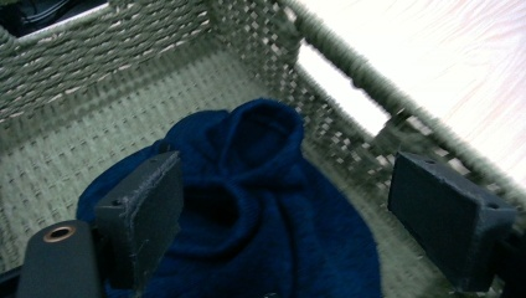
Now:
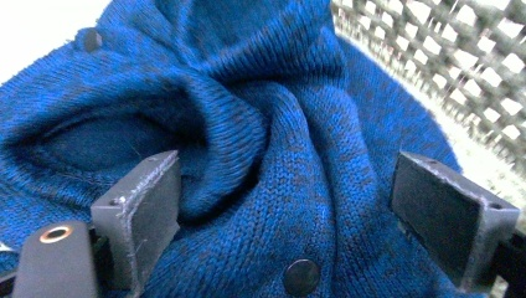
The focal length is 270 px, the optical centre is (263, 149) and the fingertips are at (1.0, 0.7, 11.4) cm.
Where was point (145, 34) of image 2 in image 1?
[198, 150]
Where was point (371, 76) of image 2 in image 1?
[329, 192]
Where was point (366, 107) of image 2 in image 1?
[323, 209]
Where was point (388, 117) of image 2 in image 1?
[337, 215]
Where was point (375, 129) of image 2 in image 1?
[327, 223]
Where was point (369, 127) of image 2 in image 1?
[324, 221]
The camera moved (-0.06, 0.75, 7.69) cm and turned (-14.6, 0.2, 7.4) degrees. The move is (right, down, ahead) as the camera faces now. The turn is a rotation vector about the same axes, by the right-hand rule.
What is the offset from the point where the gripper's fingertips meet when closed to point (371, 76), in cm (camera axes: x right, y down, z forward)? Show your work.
In image 1: (329, 192)
Lens distortion: small
Corrected for the turn = (329, 192) rotated by (14.6, -0.2, -7.4) degrees = (328, 114)
Parallax in x = 328 - 371 = -43 px
Pixels from centre = 328 - 263 = 65 px
Depth = (focal length * move right - pixels from centre * move ahead) / parallax = (270 * (-0.06) - 65 * 7.69) / (-43) = (-16.2 - 499.85) / (-43) = -516.05 / (-43) = 12.0 cm
Right of the camera = (x - centre x) * depth / focal length = (371 - 263) * 12.0 / 270 = 4.8 cm
Down from the camera = (y - centre y) * depth / focal length = (76 - 149) * 12.0 / 270 = -3.2 cm
Offset = (right, down, depth) - fingertips = (4.8, -3.2, 12.0) - (1.0, 0.7, 11.4) = (3.8, -3.9, 0.6) cm
Would the fingertips close on that exact spot? no
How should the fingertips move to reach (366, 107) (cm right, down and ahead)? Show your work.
In image 1: (323, 209)
Lens distortion: small
Corrected for the turn = (323, 209) rotated by (14.6, -0.2, -7.4) degrees = (324, 131)
Parallax in x = 324 - 366 = -42 px
Pixels from centre = 324 - 263 = 61 px
Depth = (focal length * move right - pixels from centre * move ahead) / parallax = (270 * (-0.06) - 61 * 7.69) / (-42) = (-16.2 - 469.09) / (-42) = -485.29 / (-42) = 11.6 cm
Right of the camera = (x - centre x) * depth / focal length = (366 - 263) * 11.6 / 270 = 4.4 cm
Down from the camera = (y - centre y) * depth / focal length = (107 - 149) * 11.6 / 270 = -1.8 cm
Offset = (right, down, depth) - fingertips = (4.4, -1.8, 11.6) - (1.0, 0.7, 11.4) = (3.4, -2.5, 0.2) cm
Would the fingertips close on that exact spot? no
